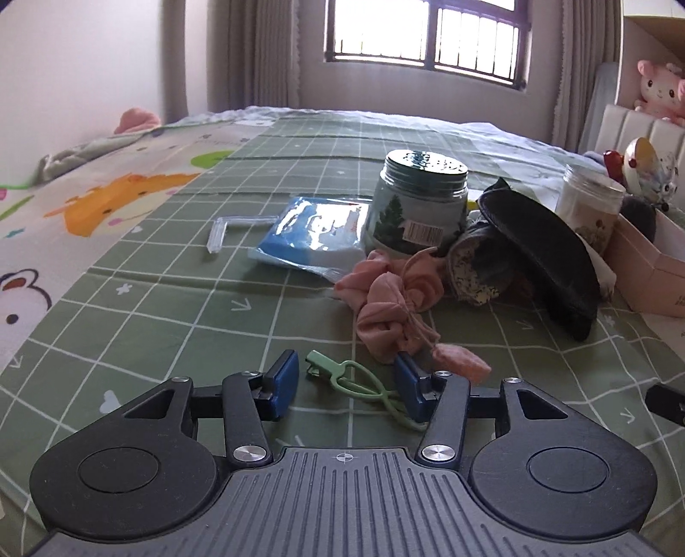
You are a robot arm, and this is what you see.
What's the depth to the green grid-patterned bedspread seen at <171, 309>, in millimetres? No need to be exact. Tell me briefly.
Looks like 191 mm.
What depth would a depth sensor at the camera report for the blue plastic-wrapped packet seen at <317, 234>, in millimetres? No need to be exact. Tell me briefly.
258 mm from the camera.
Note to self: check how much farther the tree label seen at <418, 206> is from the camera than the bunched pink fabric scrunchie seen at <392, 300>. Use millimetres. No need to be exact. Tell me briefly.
Estimated 42 mm.
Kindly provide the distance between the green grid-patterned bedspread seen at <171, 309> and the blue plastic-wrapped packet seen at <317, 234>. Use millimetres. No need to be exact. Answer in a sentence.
They're about 128 mm apart.
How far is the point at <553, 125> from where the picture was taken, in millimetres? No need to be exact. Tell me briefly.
Looks like 1720 mm.
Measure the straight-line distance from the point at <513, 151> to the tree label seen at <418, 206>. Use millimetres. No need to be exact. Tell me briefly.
Approximately 740 mm.
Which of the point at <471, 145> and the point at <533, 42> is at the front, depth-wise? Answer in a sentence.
The point at <471, 145> is the nearer one.
